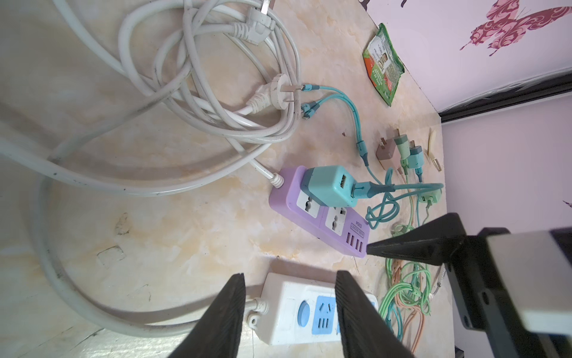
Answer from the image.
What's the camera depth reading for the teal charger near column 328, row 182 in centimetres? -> 18.4 centimeters
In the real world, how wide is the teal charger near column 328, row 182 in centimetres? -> 5.2 centimeters
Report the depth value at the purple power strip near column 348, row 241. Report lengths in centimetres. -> 25.7 centimeters
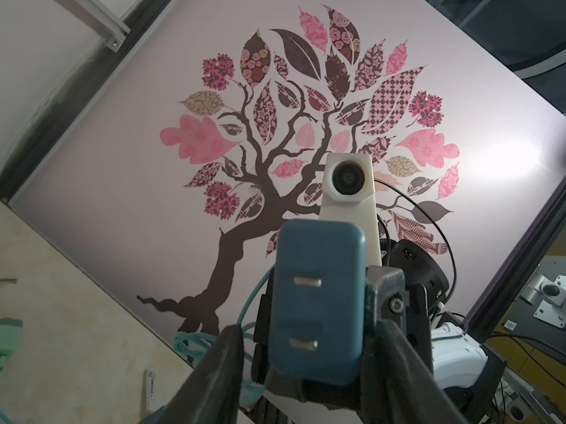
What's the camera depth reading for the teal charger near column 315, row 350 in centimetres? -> 8.0 centimeters
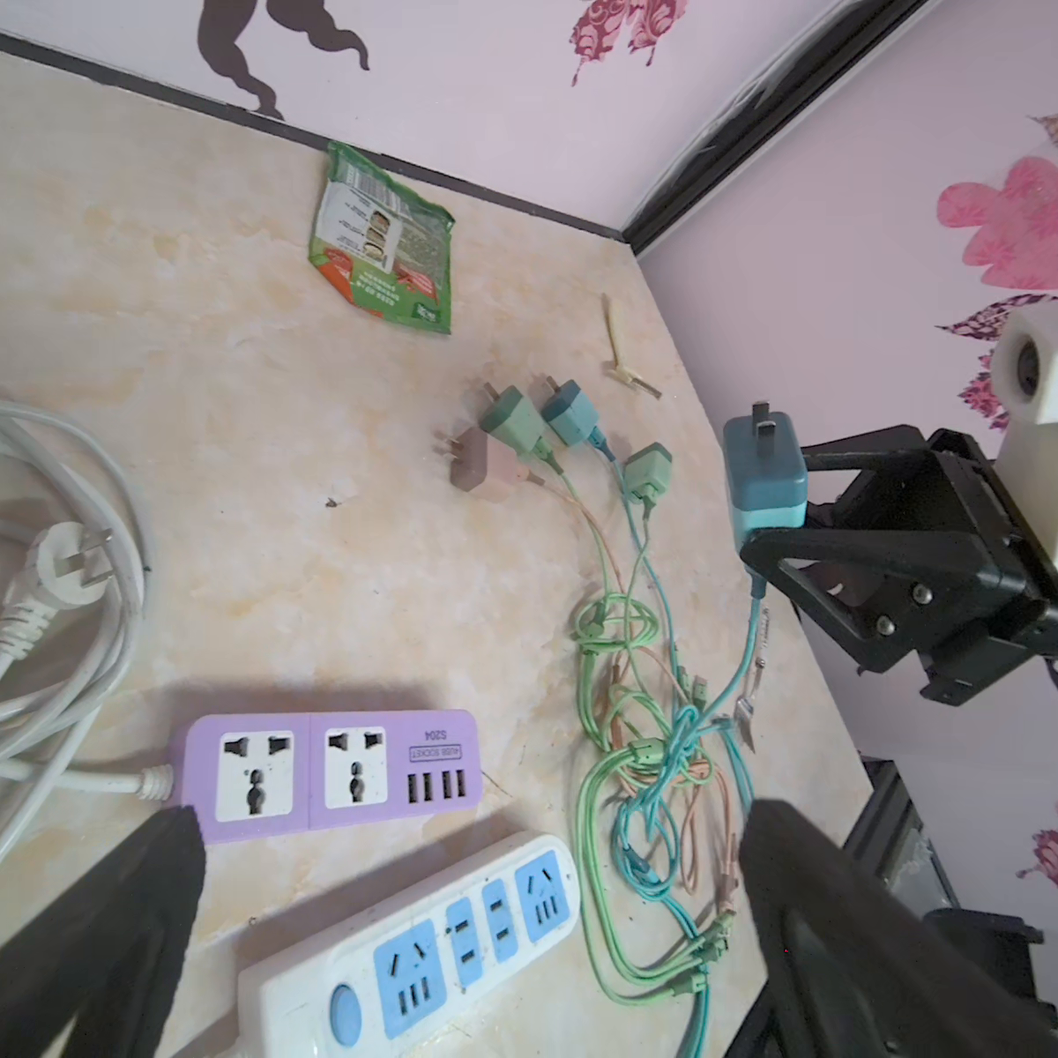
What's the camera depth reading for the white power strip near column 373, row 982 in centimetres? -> 26.5 centimeters
